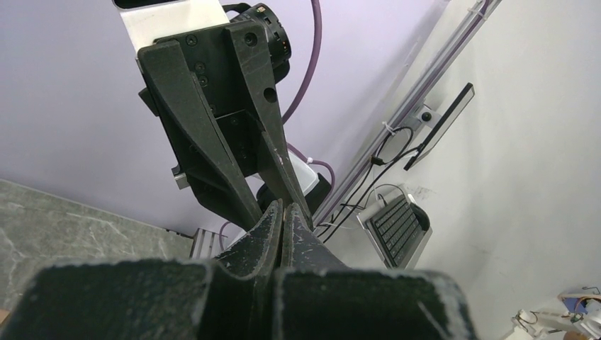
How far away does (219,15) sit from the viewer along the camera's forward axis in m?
0.181

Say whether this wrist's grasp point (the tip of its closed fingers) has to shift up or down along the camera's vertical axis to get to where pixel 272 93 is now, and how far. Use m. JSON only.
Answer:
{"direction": "up", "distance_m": 0.065}

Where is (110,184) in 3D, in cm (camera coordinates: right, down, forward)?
(-50.2, 3.3, 80.4)

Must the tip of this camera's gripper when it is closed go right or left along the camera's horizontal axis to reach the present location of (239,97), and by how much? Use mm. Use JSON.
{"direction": "left", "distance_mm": 33}

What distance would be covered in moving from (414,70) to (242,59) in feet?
2.443

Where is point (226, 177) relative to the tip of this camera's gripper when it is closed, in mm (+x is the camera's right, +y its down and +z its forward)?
(-34, -14, 16)

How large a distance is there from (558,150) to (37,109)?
160.8 cm

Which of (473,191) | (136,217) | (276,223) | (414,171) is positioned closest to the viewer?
(276,223)

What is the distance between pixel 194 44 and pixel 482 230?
1.438 meters

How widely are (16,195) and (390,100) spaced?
95.5cm

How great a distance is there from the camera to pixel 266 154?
187 mm

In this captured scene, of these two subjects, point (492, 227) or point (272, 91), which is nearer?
point (272, 91)

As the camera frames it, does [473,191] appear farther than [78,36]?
Yes

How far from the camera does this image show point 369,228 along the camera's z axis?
0.697m

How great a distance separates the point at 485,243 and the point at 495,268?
0.213m

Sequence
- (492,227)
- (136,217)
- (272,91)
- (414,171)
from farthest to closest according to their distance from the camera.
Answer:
1. (492,227)
2. (414,171)
3. (136,217)
4. (272,91)

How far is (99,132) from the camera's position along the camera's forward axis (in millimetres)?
729

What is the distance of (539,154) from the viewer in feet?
3.641

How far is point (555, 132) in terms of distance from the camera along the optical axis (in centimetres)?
106.4

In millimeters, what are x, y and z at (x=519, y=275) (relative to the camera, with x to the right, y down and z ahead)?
(1100, 518, 1515)

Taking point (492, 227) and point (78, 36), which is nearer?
point (78, 36)

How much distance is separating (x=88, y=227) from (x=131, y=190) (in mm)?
132

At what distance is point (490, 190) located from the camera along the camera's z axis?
46.24 inches

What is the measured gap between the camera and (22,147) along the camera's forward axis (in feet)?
2.374

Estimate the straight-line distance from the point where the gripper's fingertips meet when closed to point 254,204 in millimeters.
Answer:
25

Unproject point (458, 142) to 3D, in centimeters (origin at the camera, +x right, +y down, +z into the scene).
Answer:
(53.7, -10.1, 103.0)

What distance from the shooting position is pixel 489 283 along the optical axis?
4.961 feet
